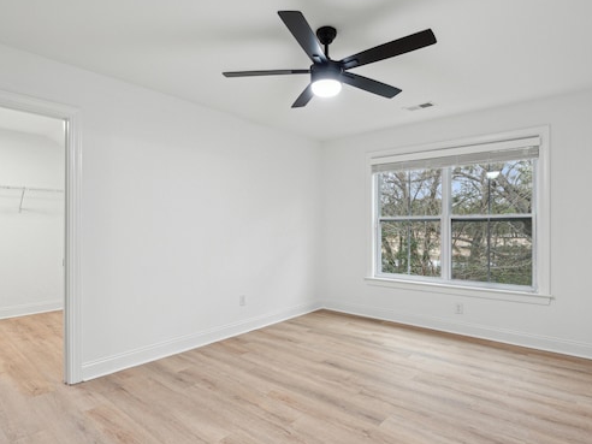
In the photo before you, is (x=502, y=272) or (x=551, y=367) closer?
(x=551, y=367)

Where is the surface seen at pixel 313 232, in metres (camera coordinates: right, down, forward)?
(0.25, 0.16, 5.47)

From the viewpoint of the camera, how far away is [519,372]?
3.23m

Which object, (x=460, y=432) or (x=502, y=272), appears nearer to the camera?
(x=460, y=432)

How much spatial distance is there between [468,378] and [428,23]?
2708 millimetres

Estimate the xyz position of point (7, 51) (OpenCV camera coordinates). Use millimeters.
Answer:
(-2059, -1220, 2630)

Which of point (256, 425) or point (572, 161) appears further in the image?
point (572, 161)

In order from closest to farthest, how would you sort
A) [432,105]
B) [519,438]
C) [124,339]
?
[519,438]
[124,339]
[432,105]

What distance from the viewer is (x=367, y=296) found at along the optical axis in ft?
16.7

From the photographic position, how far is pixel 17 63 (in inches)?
105

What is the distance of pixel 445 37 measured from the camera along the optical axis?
256cm

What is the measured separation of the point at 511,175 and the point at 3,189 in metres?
6.40

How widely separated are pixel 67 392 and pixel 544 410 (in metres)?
3.41

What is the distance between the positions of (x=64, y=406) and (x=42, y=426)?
0.82 feet

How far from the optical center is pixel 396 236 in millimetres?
5035

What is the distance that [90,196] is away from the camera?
3044 mm

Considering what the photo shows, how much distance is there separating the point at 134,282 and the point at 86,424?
4.11 ft

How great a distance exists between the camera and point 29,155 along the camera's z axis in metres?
5.26

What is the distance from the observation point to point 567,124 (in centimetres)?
369

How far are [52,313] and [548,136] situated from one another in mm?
6542

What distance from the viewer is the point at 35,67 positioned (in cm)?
276

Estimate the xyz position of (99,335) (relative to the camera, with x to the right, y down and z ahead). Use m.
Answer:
(-1.66, 0.95, 3.10)

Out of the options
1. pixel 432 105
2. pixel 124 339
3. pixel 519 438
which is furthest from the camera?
pixel 432 105
